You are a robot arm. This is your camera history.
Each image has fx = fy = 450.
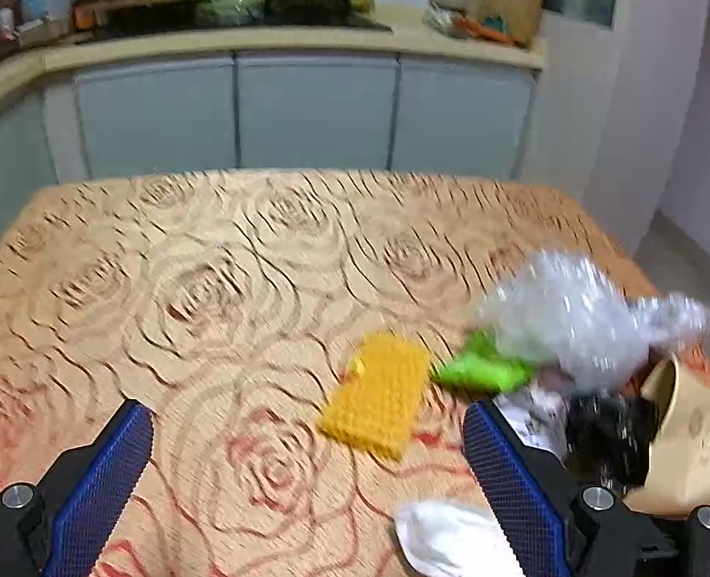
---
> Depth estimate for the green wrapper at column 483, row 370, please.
roughly 0.242 meters
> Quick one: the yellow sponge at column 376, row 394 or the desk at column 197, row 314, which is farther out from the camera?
the desk
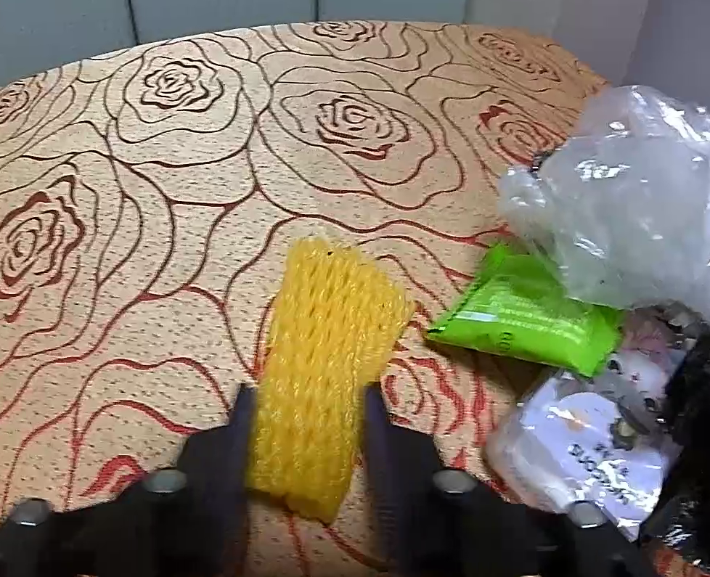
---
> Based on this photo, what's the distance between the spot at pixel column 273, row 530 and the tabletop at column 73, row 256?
roughly 0.130 meters
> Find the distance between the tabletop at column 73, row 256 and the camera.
roughly 0.154 meters
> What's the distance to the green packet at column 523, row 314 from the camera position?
roughly 0.123 meters
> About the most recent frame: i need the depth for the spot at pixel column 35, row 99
roughly 0.234 meters
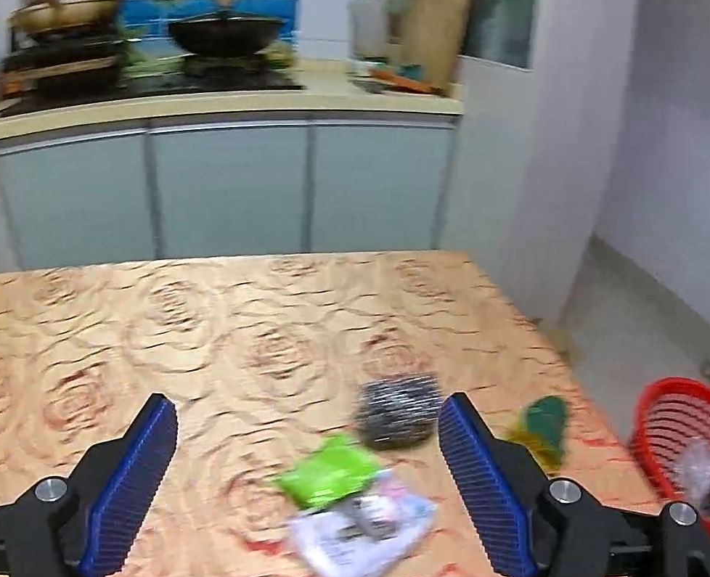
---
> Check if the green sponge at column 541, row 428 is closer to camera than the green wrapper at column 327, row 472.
no
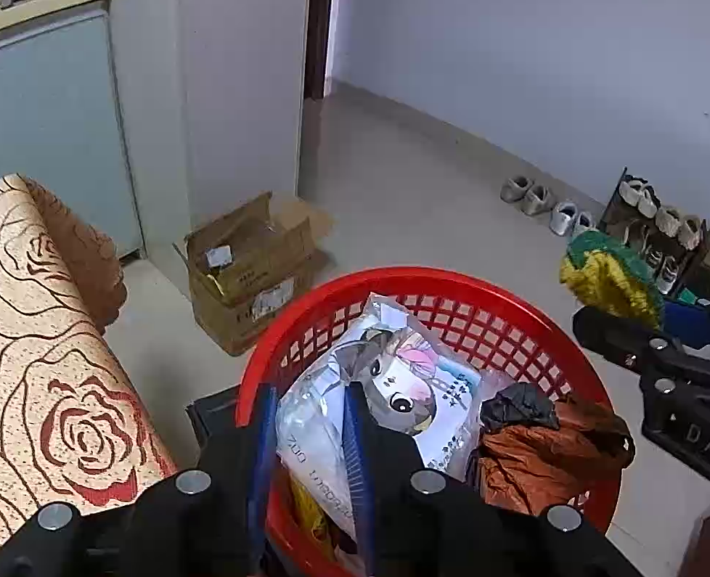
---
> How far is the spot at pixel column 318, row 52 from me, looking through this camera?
roughly 2.024 meters
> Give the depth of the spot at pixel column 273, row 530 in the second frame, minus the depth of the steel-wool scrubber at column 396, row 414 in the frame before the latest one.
-0.177 meters
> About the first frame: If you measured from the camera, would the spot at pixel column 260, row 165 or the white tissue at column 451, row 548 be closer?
the white tissue at column 451, row 548
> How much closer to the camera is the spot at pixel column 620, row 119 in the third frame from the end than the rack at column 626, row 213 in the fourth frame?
1.299 meters
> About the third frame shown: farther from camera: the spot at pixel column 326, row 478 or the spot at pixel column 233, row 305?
the spot at pixel column 233, row 305
